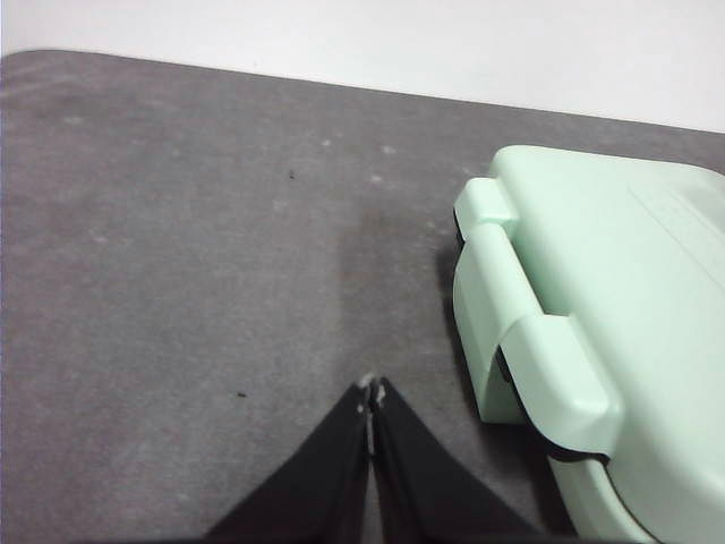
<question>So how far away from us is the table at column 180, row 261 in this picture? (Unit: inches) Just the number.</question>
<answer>12.9</answer>
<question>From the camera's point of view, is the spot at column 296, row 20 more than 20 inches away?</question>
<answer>Yes.</answer>
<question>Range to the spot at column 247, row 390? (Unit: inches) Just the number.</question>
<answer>10.0</answer>
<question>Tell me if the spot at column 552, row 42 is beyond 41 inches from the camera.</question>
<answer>No.</answer>
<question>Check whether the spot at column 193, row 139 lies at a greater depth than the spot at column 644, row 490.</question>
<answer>Yes.</answer>
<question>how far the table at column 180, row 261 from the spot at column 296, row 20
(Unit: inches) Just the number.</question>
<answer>16.8</answer>
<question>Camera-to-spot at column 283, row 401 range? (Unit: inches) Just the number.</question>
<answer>9.9</answer>
